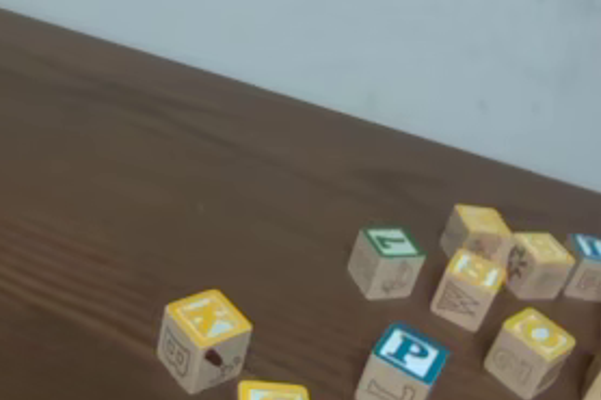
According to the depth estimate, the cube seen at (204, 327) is 31.3 centimetres from the camera.
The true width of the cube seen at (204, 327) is 4.4 centimetres.
